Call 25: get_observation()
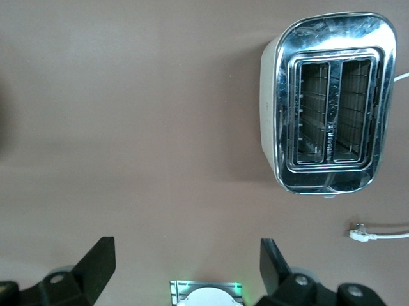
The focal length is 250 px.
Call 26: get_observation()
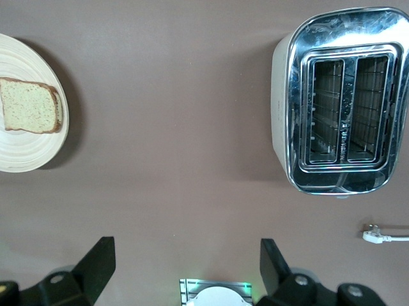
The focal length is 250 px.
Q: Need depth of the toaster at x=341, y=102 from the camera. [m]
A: Around 0.327 metres.
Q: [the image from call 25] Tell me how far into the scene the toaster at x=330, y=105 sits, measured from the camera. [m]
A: Around 0.335 metres.
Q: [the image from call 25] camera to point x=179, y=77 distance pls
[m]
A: Around 0.513 metres.
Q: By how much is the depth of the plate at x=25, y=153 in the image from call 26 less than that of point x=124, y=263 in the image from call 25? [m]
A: 0.091 metres.
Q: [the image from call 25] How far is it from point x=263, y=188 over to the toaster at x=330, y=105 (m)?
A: Around 0.284 metres.
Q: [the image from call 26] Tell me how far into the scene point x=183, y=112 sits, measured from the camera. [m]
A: Around 0.539 metres.
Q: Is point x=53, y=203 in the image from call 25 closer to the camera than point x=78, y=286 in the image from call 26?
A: No.
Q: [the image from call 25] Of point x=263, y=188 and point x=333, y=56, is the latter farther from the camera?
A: No.
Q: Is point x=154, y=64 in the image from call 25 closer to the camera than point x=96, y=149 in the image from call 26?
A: Yes.
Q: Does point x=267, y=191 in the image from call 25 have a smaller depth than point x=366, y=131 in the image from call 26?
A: No.
